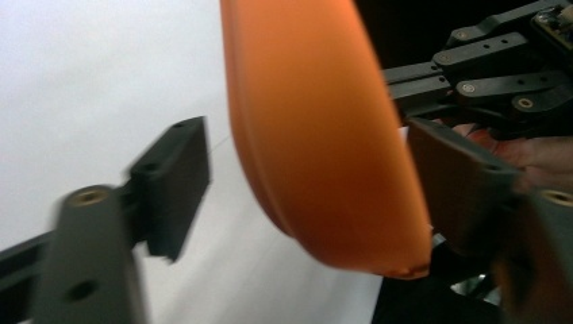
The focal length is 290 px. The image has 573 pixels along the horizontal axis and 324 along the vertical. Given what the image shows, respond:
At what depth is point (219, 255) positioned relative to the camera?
213 millimetres

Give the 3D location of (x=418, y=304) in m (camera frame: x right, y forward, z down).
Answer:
(0.141, 0.307, 0.152)

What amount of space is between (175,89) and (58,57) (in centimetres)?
8.9

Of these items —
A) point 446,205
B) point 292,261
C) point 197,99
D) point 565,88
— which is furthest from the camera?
point 197,99

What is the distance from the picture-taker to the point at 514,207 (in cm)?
7.1

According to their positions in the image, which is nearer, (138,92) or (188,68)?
(138,92)

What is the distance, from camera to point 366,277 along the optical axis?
0.27 meters

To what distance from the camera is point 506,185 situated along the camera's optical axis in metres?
0.07

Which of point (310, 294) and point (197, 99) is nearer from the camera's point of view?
point (310, 294)

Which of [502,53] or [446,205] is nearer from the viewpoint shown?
[446,205]

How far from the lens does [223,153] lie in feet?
0.86

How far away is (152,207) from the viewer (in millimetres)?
75

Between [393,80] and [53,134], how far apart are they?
0.22 m

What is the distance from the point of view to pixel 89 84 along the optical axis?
9.14 inches

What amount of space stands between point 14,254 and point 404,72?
148 mm

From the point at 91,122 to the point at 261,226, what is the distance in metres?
0.15

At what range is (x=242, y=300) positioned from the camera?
0.20 metres

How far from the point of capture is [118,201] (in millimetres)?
72

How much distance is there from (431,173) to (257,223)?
0.17m

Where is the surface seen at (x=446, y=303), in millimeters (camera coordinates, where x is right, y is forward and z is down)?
(185, 332, 162)

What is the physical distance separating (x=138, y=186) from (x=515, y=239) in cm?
9.2

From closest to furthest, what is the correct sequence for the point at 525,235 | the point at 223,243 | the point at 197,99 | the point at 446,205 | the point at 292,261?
the point at 525,235
the point at 446,205
the point at 223,243
the point at 292,261
the point at 197,99

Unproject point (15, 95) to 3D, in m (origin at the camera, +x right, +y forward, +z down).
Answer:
(-0.185, 0.200, -0.046)
